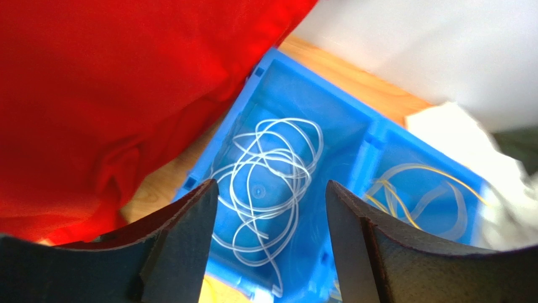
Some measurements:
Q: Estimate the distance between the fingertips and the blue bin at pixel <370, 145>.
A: 18.7 centimeters.
